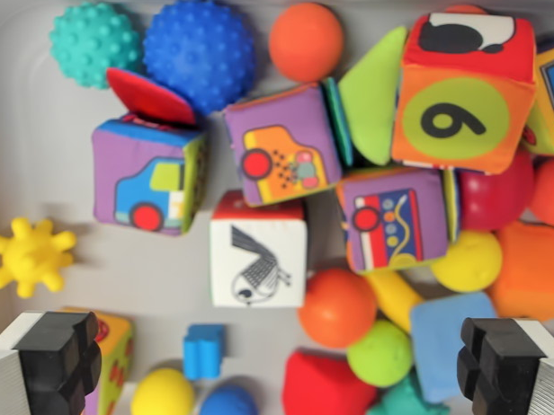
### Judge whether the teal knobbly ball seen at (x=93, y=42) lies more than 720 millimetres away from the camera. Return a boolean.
False

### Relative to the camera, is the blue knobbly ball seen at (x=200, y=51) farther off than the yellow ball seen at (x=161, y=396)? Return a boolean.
False

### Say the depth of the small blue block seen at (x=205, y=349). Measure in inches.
17 inches.

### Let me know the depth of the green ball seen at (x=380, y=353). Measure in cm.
42 centimetres.

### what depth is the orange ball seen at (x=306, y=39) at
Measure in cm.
35 centimetres.

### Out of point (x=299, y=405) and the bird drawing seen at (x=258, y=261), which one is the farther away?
Point (x=299, y=405).

